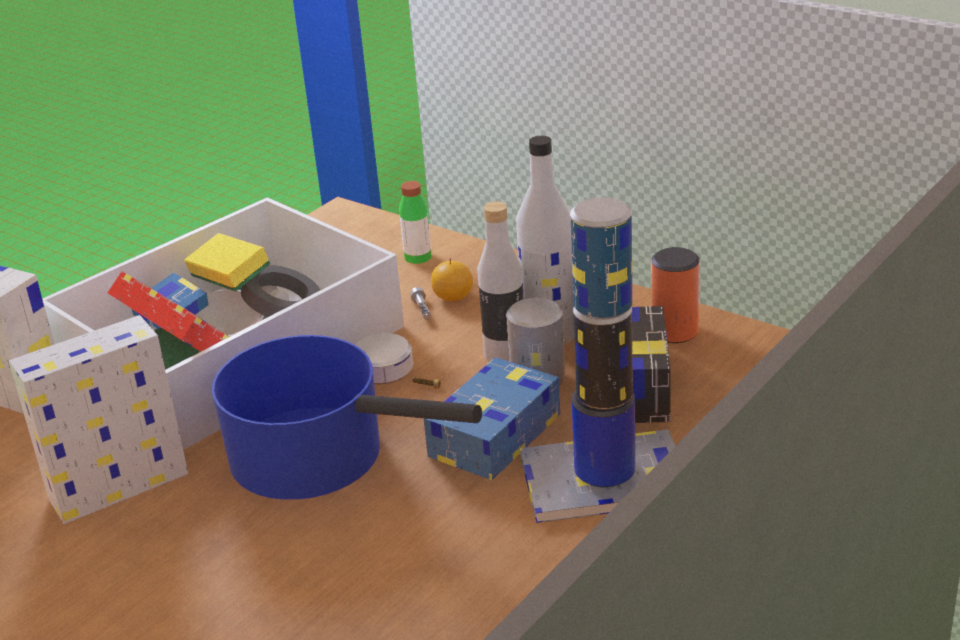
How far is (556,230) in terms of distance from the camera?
1.85m

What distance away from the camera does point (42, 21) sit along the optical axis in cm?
615.0

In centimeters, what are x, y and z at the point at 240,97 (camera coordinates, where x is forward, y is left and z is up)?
(520.3, 90.3, 83.9)

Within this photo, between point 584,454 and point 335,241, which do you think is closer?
point 584,454

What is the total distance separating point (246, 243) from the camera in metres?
2.01

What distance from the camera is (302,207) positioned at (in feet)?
14.31

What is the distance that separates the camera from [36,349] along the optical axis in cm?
187.1

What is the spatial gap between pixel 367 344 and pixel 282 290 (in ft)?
0.89

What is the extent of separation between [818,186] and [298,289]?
2.635 ft

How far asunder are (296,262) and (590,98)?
0.56 m

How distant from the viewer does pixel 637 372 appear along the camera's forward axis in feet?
5.70

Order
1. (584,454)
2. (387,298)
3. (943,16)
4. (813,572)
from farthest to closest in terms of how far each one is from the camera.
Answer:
(943,16) > (387,298) > (584,454) > (813,572)

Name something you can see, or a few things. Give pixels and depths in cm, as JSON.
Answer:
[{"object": "bottle", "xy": [414, 224], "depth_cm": 214.6}, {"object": "box", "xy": [504, 421], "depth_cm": 169.7}]

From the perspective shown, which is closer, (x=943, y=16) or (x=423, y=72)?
(x=423, y=72)

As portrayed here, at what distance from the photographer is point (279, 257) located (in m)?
2.18

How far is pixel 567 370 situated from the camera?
189.3 cm

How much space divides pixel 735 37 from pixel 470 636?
3.443 ft

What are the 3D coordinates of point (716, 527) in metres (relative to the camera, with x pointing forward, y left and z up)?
(1.164, -0.199, -0.175)
